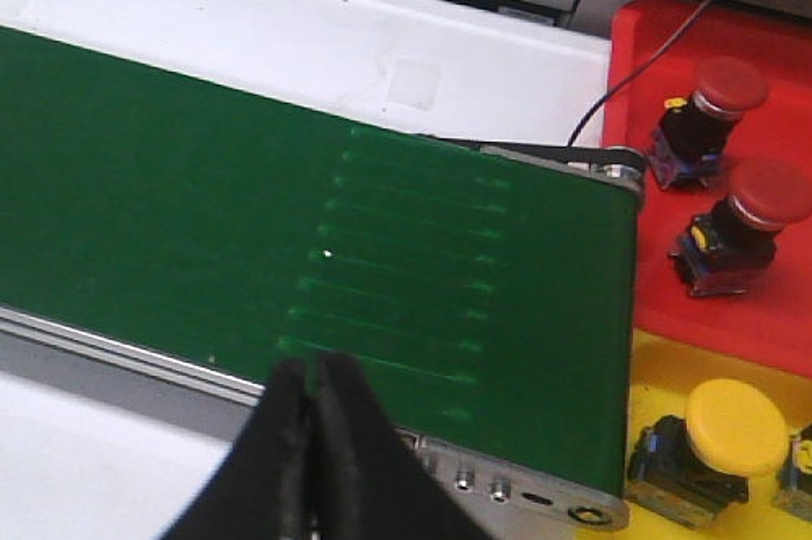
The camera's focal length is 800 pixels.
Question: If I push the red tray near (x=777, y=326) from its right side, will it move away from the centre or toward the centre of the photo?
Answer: Toward the centre

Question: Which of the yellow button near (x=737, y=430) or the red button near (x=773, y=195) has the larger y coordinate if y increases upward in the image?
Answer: The red button

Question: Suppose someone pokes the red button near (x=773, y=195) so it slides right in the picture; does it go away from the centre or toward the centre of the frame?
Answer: Away from the centre

